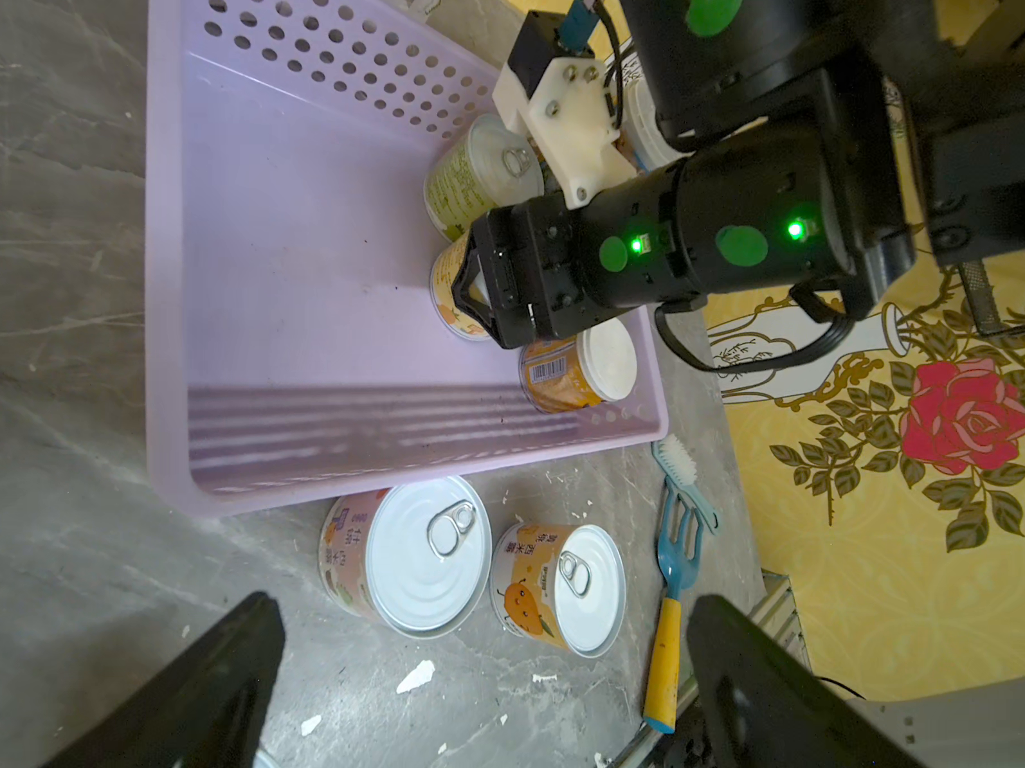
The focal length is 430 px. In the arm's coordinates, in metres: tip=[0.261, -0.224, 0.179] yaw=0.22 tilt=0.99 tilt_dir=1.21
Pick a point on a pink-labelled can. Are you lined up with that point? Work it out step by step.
Pink-labelled can: pixel (404, 555)
Going straight down, the gripper lands at: (264, 563)
Error right in the picture ≈ 0.048 m
Error up in the picture ≈ 0.005 m
Picture right, in the arm's axes = (cos(yaw), sin(yaw)) = (cos(0.22), sin(0.22)) = (0.976, 0.218)
Picture up, in the arm's axes = (-sin(yaw), cos(yaw)) = (-0.218, 0.976)
Move = error right * picture right + error up * picture up = 0.048 * (0.976, 0.218) + 0.005 * (-0.218, 0.976) = (0.046, 0.015) m
Target = tip + move = (0.261, -0.224) + (0.046, 0.015) = (0.307, -0.209) m
Distance to move = sqrt(0.046^2 + 0.015^2) = 0.048 m
Lined up (within 0.02 m)? 0.048 >= 0.02, so no
